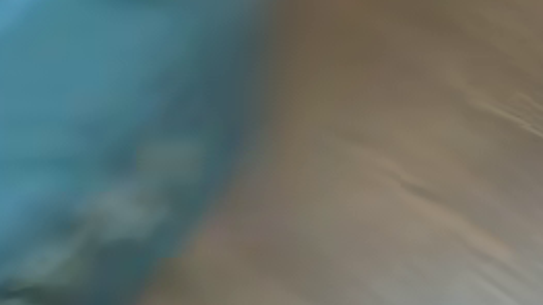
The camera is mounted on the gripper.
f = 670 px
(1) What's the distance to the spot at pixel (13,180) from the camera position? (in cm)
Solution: about 48.5 cm
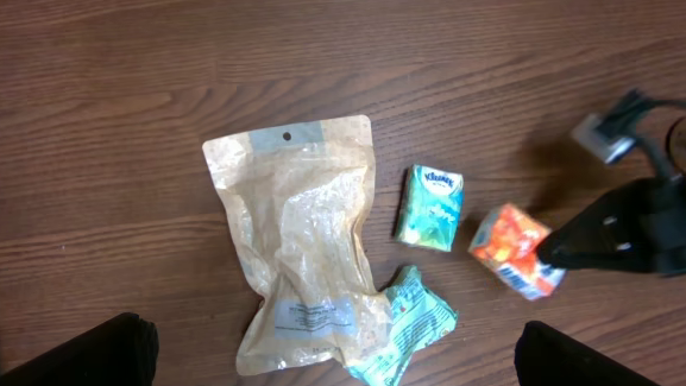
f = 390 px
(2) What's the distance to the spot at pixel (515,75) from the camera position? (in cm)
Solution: about 40.9 cm
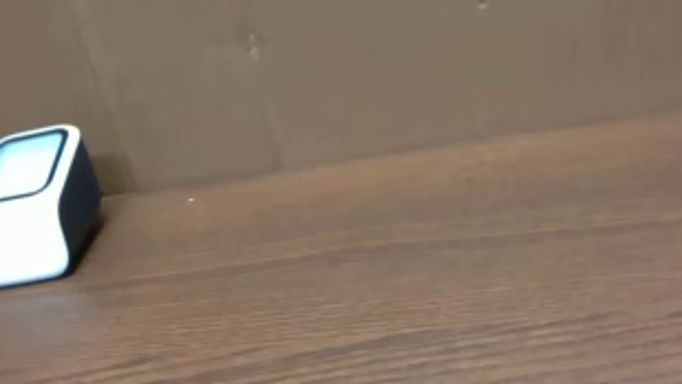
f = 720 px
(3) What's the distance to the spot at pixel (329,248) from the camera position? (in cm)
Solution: about 51.3 cm
